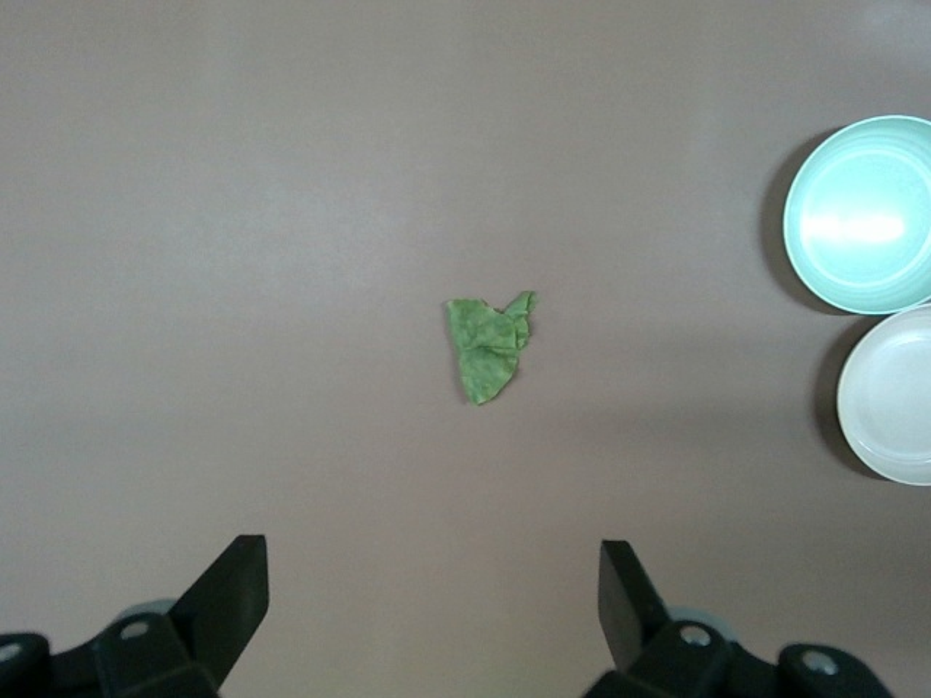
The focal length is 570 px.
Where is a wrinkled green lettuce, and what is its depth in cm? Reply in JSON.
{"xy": [490, 348], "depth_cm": 62.0}
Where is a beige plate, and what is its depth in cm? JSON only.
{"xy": [895, 400], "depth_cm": 61.6}
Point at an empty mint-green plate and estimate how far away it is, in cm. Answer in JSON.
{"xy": [866, 213], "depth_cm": 59.4}
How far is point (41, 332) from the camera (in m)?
0.647
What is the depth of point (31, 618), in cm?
69.0
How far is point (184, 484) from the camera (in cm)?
66.3
